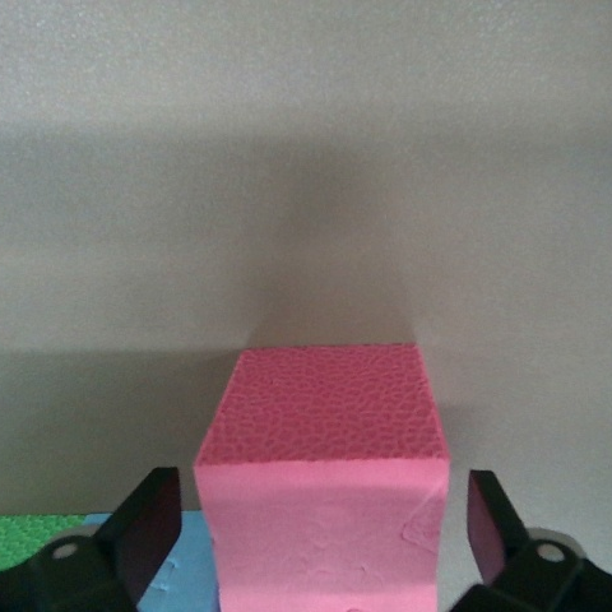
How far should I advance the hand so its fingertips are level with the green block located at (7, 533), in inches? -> 0.7 in
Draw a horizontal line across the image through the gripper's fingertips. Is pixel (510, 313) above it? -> yes
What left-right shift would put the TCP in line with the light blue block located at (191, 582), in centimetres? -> left 4.5 cm
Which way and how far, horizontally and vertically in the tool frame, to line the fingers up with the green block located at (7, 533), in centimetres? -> left 12.1 cm, then down 2.4 cm
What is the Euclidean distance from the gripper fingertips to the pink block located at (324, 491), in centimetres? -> 5.7 cm
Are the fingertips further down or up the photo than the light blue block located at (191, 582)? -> up
